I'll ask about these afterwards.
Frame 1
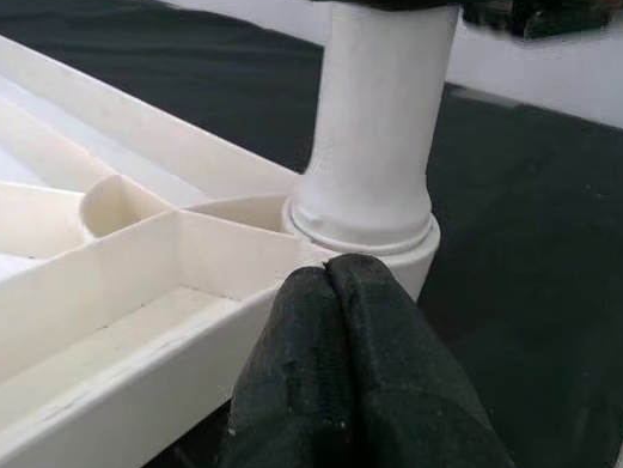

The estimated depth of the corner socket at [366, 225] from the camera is 16.7 cm.
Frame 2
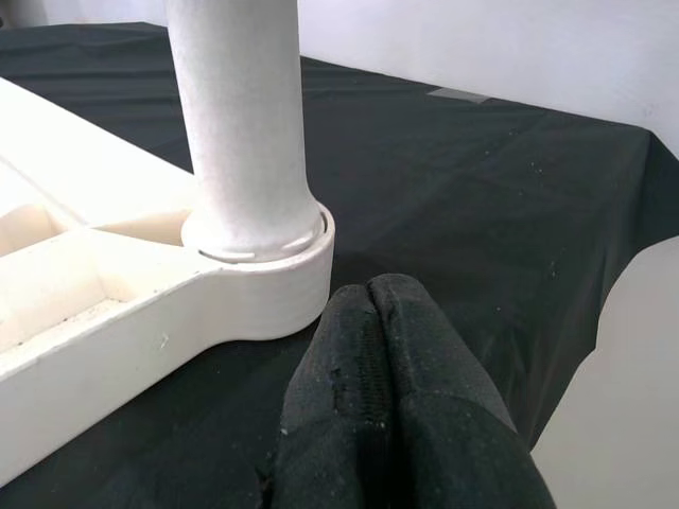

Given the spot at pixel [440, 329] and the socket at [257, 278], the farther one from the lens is the socket at [257, 278].
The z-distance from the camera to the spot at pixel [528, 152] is 37.7 cm.
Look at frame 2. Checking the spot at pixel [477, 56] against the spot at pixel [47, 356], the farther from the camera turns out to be the spot at pixel [477, 56].
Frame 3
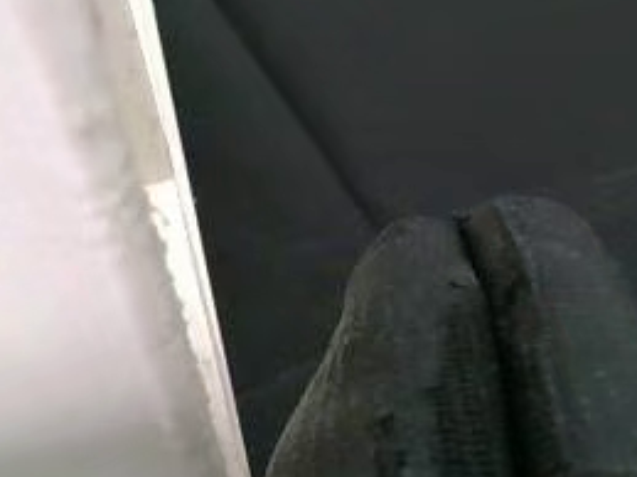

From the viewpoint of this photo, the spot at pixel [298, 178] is 28.6 cm away.
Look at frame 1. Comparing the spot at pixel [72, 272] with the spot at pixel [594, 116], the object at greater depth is the spot at pixel [594, 116].
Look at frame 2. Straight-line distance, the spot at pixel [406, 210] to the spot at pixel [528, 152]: 16.0 cm.
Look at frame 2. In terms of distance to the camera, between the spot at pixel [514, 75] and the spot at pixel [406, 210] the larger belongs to the spot at pixel [514, 75].
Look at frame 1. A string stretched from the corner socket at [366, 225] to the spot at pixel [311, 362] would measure 10.5 cm.
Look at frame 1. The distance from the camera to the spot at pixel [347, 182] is 16.4 cm.
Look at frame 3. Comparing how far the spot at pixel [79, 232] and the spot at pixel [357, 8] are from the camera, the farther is the spot at pixel [357, 8].
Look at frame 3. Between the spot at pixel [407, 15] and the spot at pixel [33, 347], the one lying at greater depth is the spot at pixel [407, 15].
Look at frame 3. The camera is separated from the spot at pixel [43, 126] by 6.5 cm.
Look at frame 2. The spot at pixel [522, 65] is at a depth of 46.6 cm.
